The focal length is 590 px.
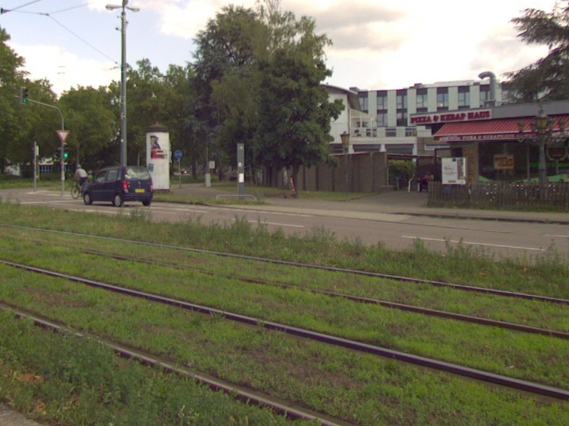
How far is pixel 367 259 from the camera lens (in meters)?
9.36

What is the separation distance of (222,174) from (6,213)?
176ft

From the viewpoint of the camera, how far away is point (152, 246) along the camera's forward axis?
11.4m

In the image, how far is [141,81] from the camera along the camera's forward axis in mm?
59466

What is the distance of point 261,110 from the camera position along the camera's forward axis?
32.5 m

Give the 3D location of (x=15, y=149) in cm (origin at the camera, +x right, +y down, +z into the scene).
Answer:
(-3606, -822, 7607)

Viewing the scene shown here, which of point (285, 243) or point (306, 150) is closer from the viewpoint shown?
point (285, 243)

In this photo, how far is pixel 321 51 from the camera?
113ft

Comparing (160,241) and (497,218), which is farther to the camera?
(497,218)

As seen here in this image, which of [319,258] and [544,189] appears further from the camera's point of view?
[544,189]

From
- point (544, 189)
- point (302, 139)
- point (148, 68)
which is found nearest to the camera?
point (544, 189)

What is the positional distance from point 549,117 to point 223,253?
16261 millimetres

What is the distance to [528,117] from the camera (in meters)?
26.1

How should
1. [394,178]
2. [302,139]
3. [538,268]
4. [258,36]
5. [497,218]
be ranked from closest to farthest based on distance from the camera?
1. [538,268]
2. [497,218]
3. [302,139]
4. [394,178]
5. [258,36]

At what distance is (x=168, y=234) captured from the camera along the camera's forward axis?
42.0ft

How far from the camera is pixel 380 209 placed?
84.6 feet

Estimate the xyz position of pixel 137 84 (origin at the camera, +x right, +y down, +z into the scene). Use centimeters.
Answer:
(-1479, -1252, 5774)

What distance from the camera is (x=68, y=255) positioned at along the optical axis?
402 inches

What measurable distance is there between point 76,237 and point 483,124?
20006 mm

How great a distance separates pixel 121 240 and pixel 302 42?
83.4 feet

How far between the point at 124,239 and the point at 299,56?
2371 centimetres

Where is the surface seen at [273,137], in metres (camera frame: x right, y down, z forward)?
(-0.62, -3.94, 31.93)

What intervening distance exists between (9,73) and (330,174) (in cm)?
4743
